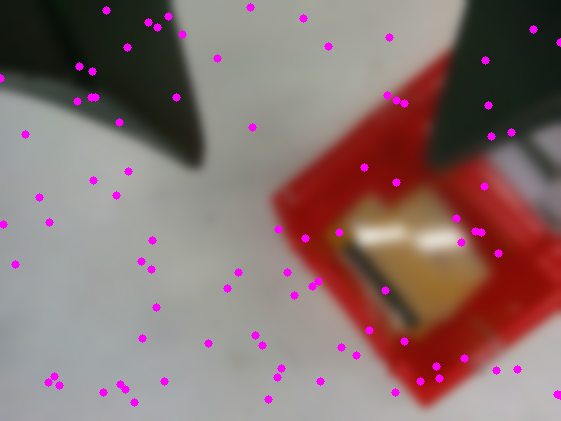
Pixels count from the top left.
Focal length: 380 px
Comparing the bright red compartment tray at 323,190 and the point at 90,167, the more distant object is the point at 90,167.
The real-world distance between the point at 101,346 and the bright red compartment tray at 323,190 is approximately 25.8 cm.
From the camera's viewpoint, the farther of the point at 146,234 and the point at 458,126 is the point at 146,234.
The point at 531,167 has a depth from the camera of 28.0 cm.
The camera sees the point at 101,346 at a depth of 36.9 cm.
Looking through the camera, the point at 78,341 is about 37.4 cm away.
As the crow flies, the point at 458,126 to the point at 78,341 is 38.9 cm.
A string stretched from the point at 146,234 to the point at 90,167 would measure 9.1 cm.
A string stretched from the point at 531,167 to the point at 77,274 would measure 41.5 cm.
